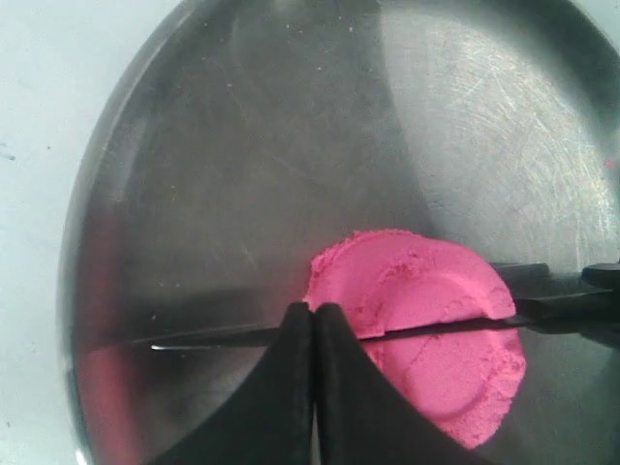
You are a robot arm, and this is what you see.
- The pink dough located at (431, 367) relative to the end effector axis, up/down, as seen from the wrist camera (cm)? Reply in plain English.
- The up/down move of the end effector in its own frame that lines it up with the pink dough located at (431, 367) is 1.8 cm down.
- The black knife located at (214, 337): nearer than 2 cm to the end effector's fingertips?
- no
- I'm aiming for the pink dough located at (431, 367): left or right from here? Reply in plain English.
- The pink dough located at (431, 367) is positioned to the gripper's right.
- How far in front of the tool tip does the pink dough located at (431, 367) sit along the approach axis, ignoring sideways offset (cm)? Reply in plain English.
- Depth-wise, along the approach, the pink dough located at (431, 367) lies in front of the fingers by 1.2 cm.
